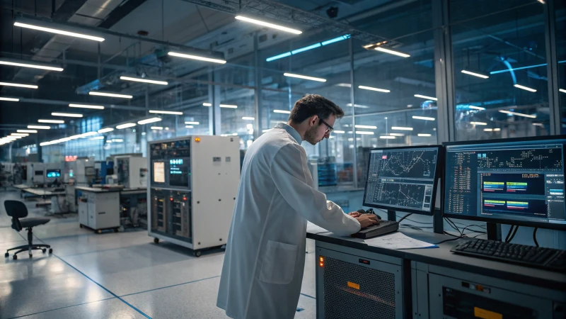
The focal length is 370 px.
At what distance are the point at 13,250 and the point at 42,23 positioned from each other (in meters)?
3.36

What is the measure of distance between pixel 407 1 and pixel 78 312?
25.2ft

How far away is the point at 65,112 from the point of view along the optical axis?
1466 cm

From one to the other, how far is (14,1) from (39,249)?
5.42 metres

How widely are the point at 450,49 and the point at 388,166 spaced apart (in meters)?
4.94

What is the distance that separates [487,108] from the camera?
6305 millimetres

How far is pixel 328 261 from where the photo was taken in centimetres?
208

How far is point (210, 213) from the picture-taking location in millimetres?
5117

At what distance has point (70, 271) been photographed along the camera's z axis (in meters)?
4.36

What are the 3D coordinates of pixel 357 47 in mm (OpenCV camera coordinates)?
(1776, -2651, 8844)

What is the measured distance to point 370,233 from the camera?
6.09ft

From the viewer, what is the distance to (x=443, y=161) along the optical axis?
196 cm

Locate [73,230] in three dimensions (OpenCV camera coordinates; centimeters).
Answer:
(-393, 134, 699)

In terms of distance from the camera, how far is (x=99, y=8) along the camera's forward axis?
21.3 ft

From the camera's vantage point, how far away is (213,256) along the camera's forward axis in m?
4.97

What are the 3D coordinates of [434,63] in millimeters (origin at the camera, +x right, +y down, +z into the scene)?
(2708, -1719, 6664)

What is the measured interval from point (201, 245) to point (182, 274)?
0.84 m

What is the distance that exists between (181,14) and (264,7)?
3.51m

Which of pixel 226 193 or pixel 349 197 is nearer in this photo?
pixel 226 193

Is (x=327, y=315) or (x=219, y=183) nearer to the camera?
(x=327, y=315)

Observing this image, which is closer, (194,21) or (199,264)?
(199,264)

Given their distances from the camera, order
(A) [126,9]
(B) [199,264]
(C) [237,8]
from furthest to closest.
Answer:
1. (A) [126,9]
2. (C) [237,8]
3. (B) [199,264]

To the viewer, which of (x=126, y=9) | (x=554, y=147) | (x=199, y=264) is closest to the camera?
(x=554, y=147)
